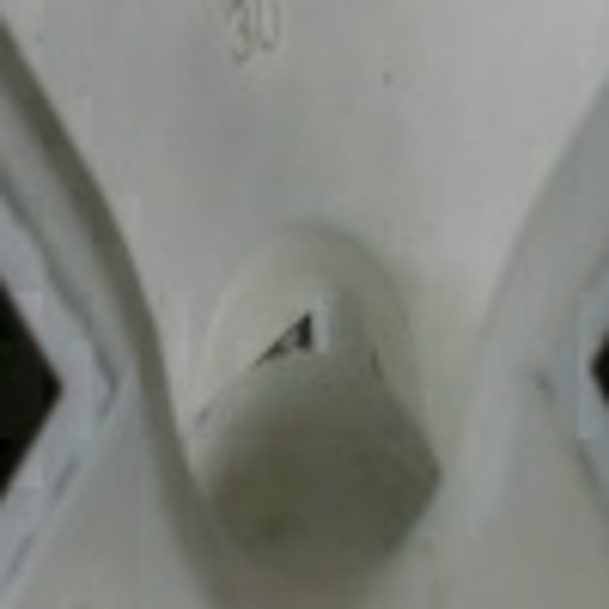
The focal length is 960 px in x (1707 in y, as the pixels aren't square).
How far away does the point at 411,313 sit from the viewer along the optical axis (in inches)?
7.01

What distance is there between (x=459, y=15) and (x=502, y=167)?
0.02 meters

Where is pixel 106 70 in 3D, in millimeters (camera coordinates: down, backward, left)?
(-24, -174, 36)

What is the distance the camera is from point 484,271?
17.7 centimetres

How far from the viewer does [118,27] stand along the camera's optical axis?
17.3 centimetres

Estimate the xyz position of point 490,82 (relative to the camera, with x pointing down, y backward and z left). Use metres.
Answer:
(-0.022, -0.173, -0.032)

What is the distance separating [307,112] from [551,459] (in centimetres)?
12.0

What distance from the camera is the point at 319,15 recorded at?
172mm

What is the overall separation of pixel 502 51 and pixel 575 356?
0.12 meters

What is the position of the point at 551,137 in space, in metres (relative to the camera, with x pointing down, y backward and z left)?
(-0.016, -0.174, -0.043)

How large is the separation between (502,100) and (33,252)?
0.426 ft

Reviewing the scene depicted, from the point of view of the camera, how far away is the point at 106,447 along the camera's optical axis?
0.187 feet

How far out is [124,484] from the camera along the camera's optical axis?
0.06 meters

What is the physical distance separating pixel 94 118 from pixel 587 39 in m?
0.09

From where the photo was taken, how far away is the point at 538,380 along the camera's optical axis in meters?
0.06

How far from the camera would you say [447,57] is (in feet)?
0.57

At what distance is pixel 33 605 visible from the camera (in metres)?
0.06
